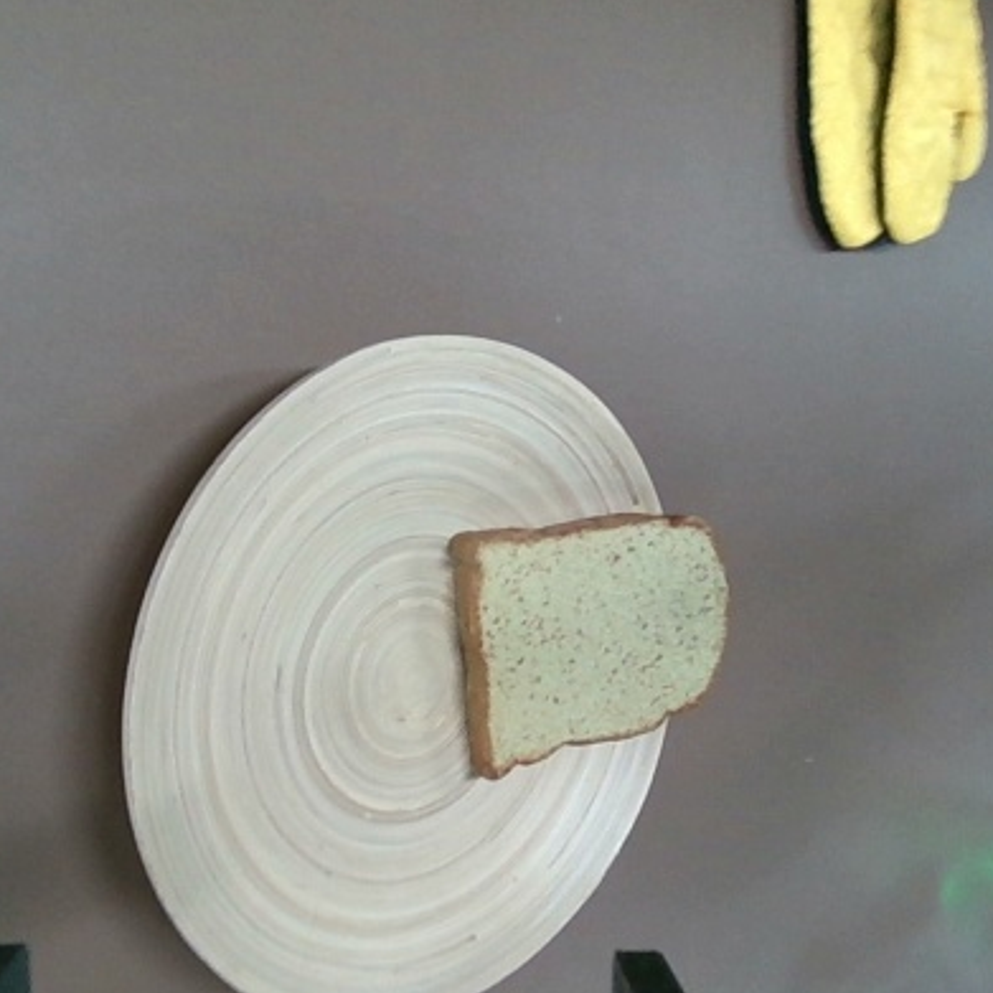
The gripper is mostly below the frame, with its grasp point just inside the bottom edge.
Q: Please tell me the depth of the plate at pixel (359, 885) as seen from the camera. [centimetres] Leave out the unit.
A: 43.2
Q: Should the arm shift up or down, in the image from its camera, to be aimed at the bread at pixel (595, 618)?
A: up
Q: Relative to where the hand is now, is the bread at pixel (595, 618) left or right?
A: right
Q: Quick check: fingertips to the bread at pixel (595, 618), along the approach axis, how far? [centimetres] Leave out the unit.
A: 30.3
